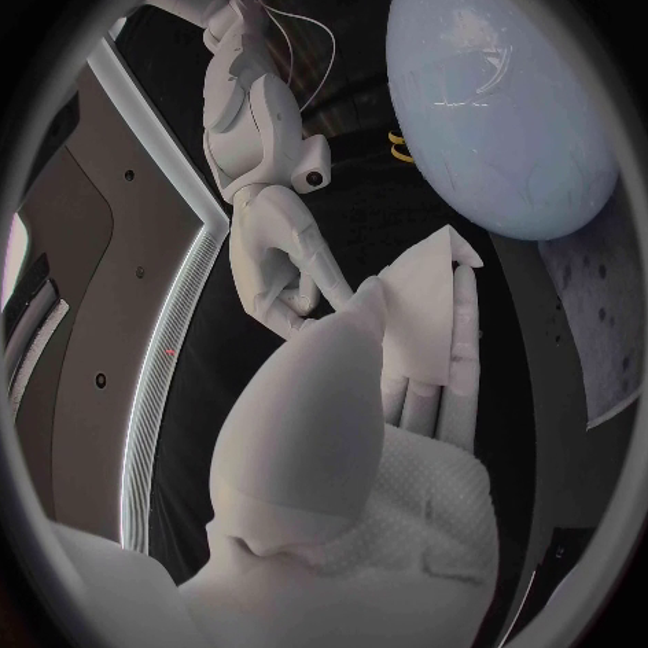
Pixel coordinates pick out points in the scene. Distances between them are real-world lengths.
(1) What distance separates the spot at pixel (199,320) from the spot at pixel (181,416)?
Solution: 20.2 inches
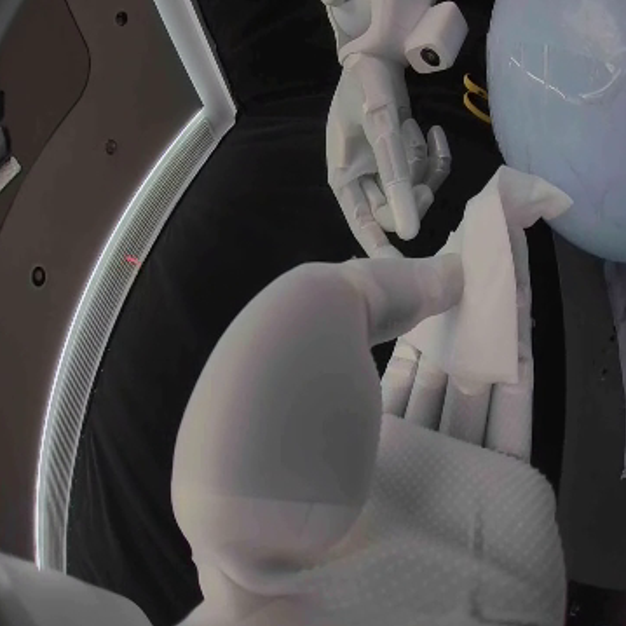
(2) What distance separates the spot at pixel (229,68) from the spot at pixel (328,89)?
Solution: 27.2 inches
